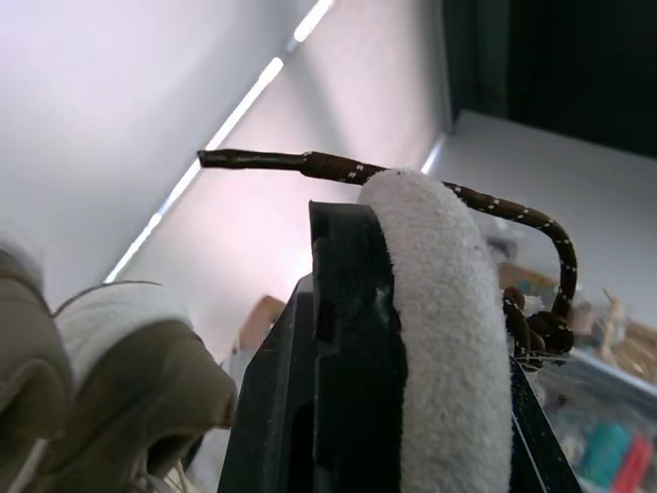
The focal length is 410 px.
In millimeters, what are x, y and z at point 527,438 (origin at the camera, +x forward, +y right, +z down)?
(62, 31, 30)

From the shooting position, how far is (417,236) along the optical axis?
0.064 metres

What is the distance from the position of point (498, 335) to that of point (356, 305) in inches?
0.84

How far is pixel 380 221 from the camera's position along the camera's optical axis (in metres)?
0.070

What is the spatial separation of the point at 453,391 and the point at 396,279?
0.018 meters

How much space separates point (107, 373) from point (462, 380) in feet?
0.687

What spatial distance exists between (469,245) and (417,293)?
1.1cm

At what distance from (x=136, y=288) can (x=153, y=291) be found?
0.034ft

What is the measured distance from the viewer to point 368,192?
7.9cm

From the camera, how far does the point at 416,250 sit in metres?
0.063

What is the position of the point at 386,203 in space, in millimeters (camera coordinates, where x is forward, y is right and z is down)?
(72, 10, -7)

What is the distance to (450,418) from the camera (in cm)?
5.7

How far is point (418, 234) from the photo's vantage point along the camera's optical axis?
64mm

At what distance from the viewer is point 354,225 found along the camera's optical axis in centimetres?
6.9

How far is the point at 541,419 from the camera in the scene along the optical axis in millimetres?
65

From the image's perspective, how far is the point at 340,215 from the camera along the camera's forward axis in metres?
0.071

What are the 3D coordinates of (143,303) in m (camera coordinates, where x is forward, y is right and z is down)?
(0.229, -0.106, 0.034)
